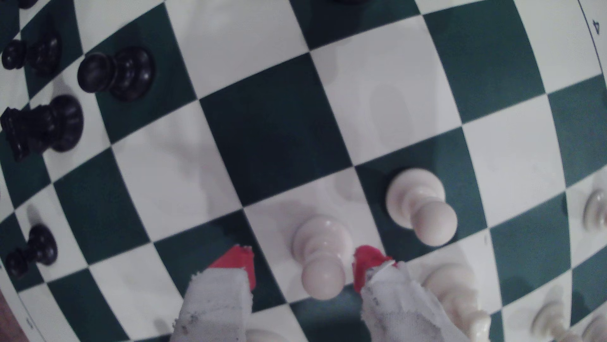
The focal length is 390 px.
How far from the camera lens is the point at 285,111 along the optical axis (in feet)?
0.38

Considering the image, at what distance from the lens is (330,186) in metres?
0.12

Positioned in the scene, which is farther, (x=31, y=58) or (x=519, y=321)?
(x=519, y=321)

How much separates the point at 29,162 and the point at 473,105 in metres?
0.17

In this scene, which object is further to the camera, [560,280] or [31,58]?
[560,280]

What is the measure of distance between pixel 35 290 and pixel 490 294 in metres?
0.21

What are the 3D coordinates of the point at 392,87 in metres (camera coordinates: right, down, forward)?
(0.022, -0.028, 0.114)

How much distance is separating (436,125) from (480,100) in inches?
0.70

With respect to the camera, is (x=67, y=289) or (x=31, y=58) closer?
(x=31, y=58)

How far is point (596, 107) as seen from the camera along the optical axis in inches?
4.42

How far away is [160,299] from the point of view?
0.13 metres

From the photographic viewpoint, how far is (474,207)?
0.12 metres

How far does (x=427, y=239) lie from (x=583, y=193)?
3.21 inches

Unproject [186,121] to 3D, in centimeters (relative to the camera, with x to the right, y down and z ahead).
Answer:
(-4.2, -1.8, 11.6)

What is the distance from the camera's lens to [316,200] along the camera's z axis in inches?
4.79

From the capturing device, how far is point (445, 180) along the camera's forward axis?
120 mm

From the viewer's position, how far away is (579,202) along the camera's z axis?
0.12 meters

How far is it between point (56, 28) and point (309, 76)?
10.6 centimetres

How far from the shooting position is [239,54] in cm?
11.2

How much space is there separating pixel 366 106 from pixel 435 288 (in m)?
0.06

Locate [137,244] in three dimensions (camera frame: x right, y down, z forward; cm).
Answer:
(-6.6, 2.4, 12.6)
